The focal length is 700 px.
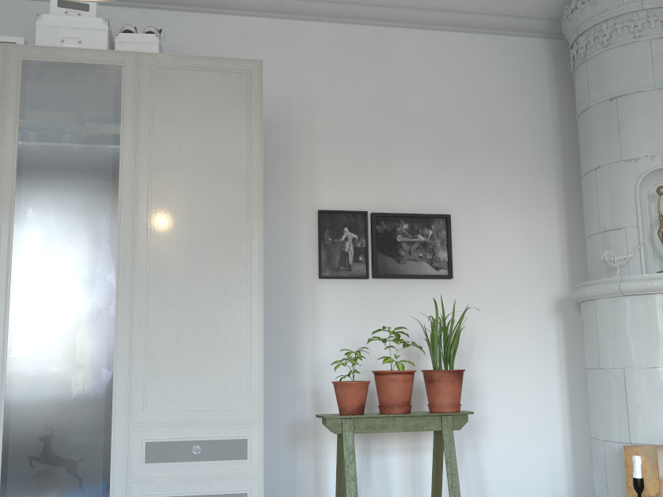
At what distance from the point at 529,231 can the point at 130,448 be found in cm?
230

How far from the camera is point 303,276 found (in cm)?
341

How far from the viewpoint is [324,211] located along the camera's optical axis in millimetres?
3464

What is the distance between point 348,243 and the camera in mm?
3470

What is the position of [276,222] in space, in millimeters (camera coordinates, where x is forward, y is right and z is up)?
(3428, -273, 127)

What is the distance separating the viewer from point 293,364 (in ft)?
10.9

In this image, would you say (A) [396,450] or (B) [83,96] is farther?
(B) [83,96]

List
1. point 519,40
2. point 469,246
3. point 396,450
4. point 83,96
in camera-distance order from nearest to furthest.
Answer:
point 396,450, point 469,246, point 519,40, point 83,96

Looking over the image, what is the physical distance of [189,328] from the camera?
2.54 m

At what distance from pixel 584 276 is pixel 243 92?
2.08 m

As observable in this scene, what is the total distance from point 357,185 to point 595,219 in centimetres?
115

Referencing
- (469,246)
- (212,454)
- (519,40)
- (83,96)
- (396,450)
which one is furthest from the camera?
(83,96)

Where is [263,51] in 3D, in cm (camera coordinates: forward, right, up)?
(356, -35, 100)

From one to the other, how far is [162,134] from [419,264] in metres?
1.49

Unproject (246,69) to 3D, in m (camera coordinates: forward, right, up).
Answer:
(2.75, -0.33, 0.70)

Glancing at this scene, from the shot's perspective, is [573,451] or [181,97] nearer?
[181,97]

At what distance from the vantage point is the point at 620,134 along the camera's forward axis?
10.5ft

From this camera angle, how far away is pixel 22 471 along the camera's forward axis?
4.68 meters

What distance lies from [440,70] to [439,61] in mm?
48

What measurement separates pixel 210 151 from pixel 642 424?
2104 millimetres

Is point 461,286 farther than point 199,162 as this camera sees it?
Yes

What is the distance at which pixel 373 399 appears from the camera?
3.37m

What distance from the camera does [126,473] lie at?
2.41 m
